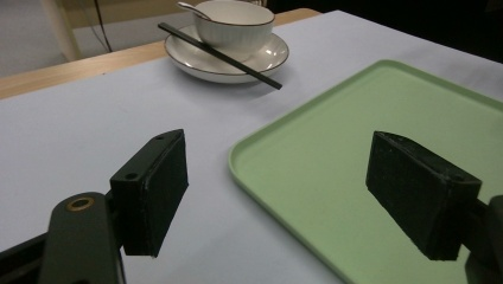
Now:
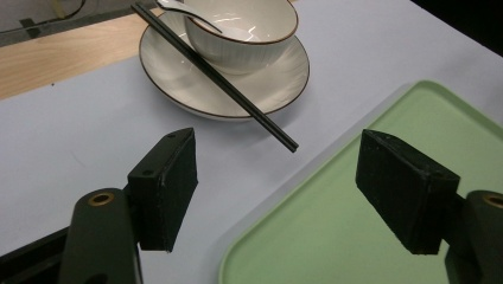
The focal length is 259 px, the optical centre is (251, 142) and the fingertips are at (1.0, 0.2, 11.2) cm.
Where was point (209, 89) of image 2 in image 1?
[216, 66]
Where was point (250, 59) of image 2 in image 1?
[243, 39]
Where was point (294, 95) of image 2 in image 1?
[279, 62]
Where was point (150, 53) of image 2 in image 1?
[172, 50]
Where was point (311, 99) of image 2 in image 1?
[294, 74]
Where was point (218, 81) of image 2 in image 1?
[221, 56]
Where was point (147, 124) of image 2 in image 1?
[171, 91]
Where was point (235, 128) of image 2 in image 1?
[236, 91]
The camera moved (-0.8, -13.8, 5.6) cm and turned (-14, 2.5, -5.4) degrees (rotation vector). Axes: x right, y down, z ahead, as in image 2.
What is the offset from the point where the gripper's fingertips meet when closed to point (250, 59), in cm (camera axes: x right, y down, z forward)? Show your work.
In image 1: (243, 39)
Lens distortion: small
With the camera's turn undone = (243, 39) rotated by (14, -2.5, 5.4) degrees = (244, -45)
Shift in y = -45 - 59 = -104 px
Pixels from centre = -45 - 142 = -187 px
Depth = (focal length * move down - pixels from centre * move ahead) / shift = (259 * (-13.8) - (-187) * 5.6) / (-104) = (-3574.2 - (-1047.2)) / (-104) = -2527 / (-104) = 24.3 cm
Right of the camera = (x - centre x) * depth / focal length = (250 - 251) * 24.3 / 259 = -0.1 cm
Down from the camera = (y - centre y) * depth / focal length = (59 - 142) * 24.3 / 259 = -7.8 cm
From the fingertips = (right, down, depth) - fingertips = (-0.1, -7.8, 24.3) - (1.0, 0.2, 11.2) = (-1.1, -8.0, 13.1) cm
Would the fingertips close on that exact spot? no
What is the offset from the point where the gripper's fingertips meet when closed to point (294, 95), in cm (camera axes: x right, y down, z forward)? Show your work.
In image 1: (279, 62)
Lens distortion: small
With the camera's turn undone = (279, 62) rotated by (14, -2.5, 5.4) degrees = (282, -11)
Shift in y = -11 - 95 = -106 px
Pixels from centre = -11 - 142 = -153 px
Depth = (focal length * move down - pixels from centre * move ahead) / shift = (259 * (-13.8) - (-153) * 5.6) / (-106) = (-3574.2 - (-856.8)) / (-106) = -2717.4 / (-106) = 25.6 cm
Right of the camera = (x - centre x) * depth / focal length = (294 - 251) * 25.6 / 259 = 4.3 cm
Down from the camera = (y - centre y) * depth / focal length = (95 - 142) * 25.6 / 259 = -4.6 cm
From the fingertips = (right, down, depth) - fingertips = (4.3, -4.6, 25.6) - (1.0, 0.2, 11.2) = (3.3, -4.8, 14.4) cm
Would the fingertips close on that exact spot? no
